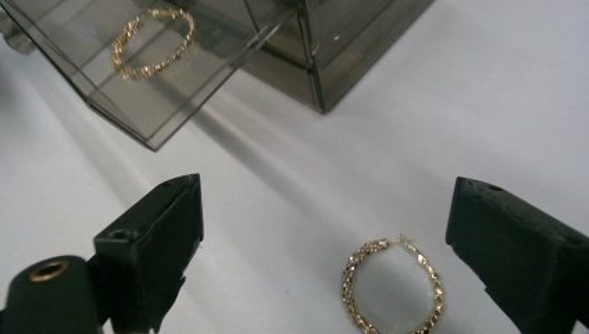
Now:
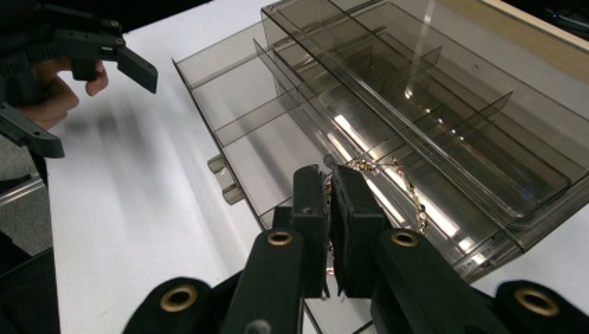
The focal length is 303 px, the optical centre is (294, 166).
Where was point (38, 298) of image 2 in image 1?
out of view
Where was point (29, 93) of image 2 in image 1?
out of view
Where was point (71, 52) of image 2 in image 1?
out of view
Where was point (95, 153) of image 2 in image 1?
out of view
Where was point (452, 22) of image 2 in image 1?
out of view
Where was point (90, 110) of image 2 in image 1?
out of view
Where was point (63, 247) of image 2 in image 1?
out of view
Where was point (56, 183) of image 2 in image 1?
out of view
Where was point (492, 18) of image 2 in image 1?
out of view
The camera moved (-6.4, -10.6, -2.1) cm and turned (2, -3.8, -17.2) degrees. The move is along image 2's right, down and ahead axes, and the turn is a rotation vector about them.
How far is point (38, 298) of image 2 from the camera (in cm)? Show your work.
Match in image 1: out of view, so can't triangulate
Depth: about 34.2 cm
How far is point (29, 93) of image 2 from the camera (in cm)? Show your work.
Match in image 1: out of view, so can't triangulate
Depth: about 26.0 cm
